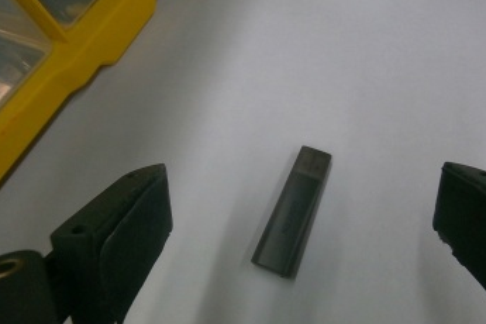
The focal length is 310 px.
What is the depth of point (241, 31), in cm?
20.0
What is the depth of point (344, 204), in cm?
14.8
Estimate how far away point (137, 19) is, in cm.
19.4
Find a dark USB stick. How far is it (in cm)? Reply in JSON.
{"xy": [293, 212], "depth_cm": 13.9}
